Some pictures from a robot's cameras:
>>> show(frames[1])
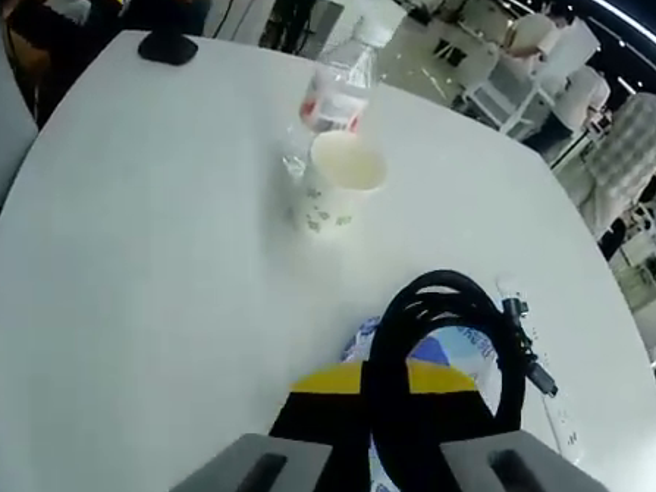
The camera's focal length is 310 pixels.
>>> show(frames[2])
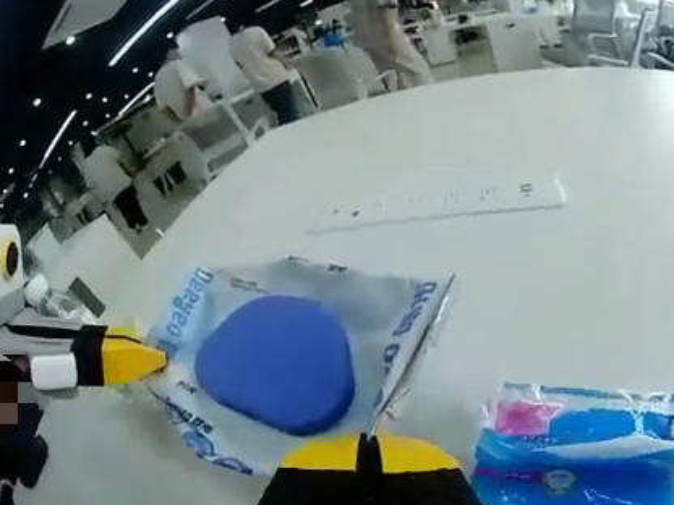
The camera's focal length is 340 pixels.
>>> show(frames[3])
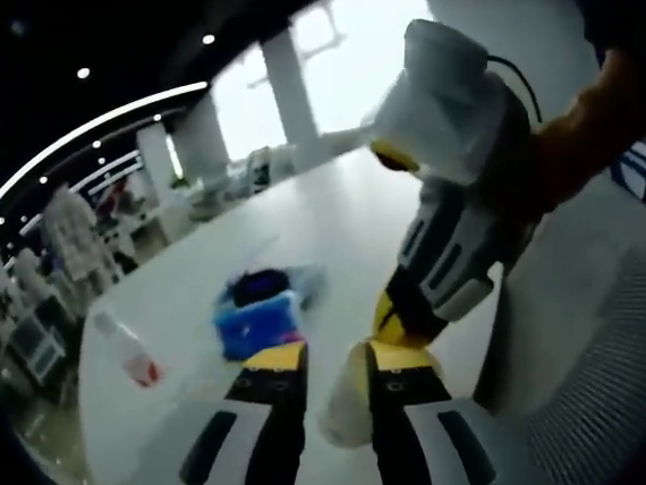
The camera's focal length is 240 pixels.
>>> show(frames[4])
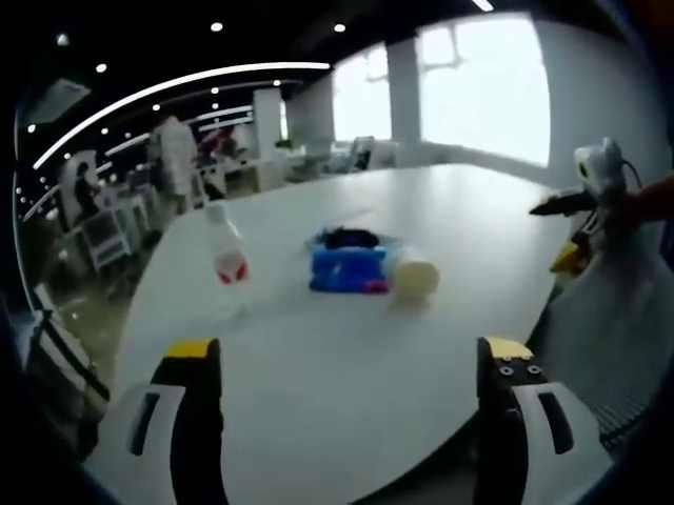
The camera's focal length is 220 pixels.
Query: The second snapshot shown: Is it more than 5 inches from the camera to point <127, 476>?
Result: yes
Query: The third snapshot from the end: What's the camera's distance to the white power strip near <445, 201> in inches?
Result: 14.1
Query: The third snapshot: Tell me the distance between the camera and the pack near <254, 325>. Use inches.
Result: 12.9
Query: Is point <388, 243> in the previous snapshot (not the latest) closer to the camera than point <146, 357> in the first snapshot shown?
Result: no
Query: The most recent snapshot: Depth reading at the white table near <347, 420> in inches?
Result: 6.9
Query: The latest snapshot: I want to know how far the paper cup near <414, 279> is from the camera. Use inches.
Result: 12.5
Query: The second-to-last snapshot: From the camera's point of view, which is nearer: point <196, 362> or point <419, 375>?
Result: point <419, 375>
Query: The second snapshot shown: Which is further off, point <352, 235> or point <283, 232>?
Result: point <283, 232>
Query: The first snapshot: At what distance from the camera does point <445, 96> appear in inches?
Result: 124.8
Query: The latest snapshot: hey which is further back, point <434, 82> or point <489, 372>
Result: point <434, 82>
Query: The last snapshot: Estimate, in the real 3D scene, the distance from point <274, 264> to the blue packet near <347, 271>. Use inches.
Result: 6.7
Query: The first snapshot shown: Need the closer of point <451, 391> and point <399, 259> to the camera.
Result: point <451, 391>
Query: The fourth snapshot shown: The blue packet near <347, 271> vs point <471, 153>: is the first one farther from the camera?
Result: no
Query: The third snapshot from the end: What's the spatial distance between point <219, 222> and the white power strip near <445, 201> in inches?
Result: 15.7
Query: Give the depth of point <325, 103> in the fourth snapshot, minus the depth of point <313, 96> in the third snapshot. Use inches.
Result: 62.6
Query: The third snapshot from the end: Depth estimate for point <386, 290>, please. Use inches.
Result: 6.8
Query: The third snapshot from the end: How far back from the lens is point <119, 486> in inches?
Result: 9.1
